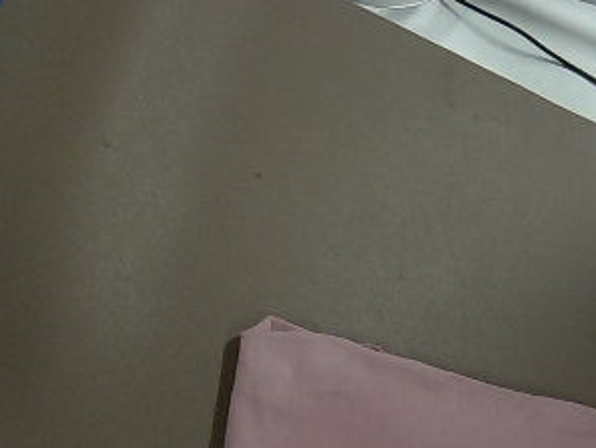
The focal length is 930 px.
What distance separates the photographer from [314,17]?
0.423m

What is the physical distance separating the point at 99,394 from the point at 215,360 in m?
0.043

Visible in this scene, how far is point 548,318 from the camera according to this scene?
0.401 metres

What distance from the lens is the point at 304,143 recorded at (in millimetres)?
388

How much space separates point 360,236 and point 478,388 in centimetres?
7.6

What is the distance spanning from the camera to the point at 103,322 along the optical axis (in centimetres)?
31.7

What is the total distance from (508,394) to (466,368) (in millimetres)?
20

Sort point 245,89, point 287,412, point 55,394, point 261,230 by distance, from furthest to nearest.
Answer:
point 245,89, point 261,230, point 287,412, point 55,394

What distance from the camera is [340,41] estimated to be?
424 mm

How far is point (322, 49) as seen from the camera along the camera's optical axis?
41.7 cm

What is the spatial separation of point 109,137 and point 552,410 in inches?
8.13

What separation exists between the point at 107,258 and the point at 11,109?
0.066m

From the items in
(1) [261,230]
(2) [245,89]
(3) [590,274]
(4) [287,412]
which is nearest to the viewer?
(4) [287,412]

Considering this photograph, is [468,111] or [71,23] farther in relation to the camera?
[468,111]

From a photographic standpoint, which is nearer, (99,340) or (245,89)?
(99,340)

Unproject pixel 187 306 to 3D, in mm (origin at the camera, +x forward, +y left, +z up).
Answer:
(333, 39, -29)

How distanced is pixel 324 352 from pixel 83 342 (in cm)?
8.8

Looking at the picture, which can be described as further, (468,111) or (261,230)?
(468,111)

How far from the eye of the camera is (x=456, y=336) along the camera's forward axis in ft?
1.236

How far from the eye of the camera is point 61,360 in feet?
1.003

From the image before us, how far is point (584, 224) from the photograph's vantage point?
43.7cm

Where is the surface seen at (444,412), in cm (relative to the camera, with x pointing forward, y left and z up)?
(35.7, -5.6, -7.2)

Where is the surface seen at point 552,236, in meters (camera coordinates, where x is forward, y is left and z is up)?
(0.425, -0.117, -0.005)
